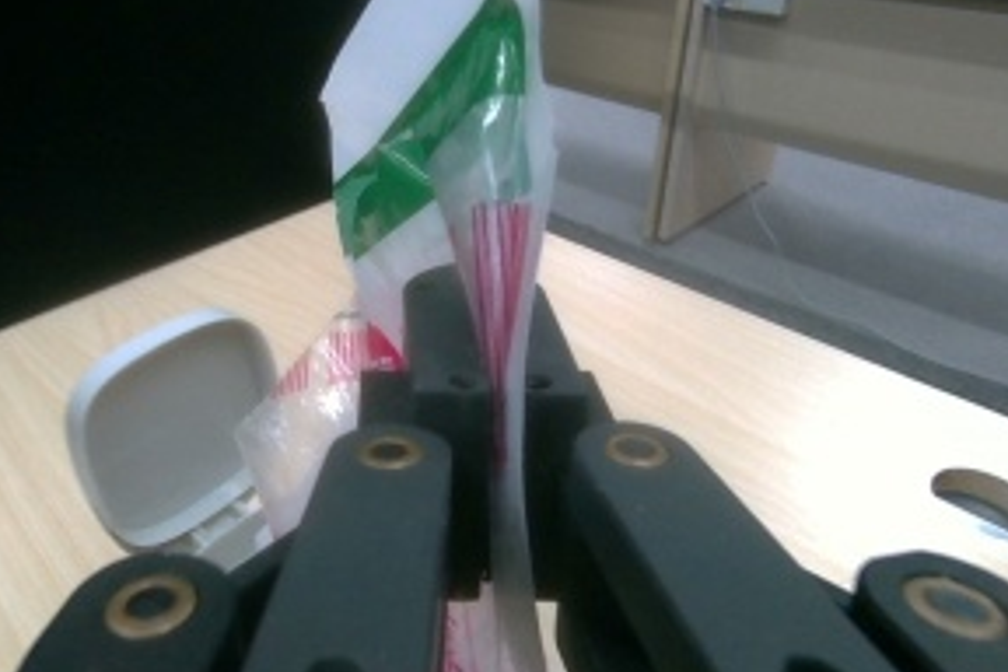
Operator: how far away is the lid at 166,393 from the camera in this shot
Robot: 250mm
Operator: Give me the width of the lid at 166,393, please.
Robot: 75mm
